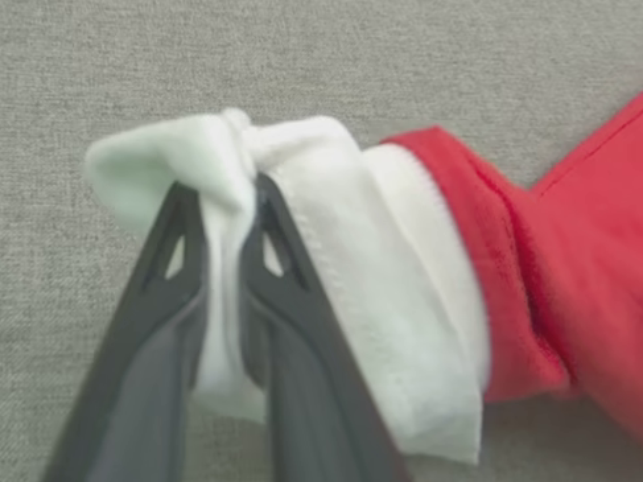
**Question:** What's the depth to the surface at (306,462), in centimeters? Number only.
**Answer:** 6.6

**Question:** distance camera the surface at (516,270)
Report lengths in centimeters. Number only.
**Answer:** 12.2

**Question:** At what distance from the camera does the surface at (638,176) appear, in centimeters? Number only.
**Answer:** 24.8

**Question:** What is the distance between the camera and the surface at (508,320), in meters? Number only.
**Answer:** 0.123

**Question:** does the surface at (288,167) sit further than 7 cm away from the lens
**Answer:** Yes

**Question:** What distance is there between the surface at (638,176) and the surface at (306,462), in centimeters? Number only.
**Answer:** 21.8

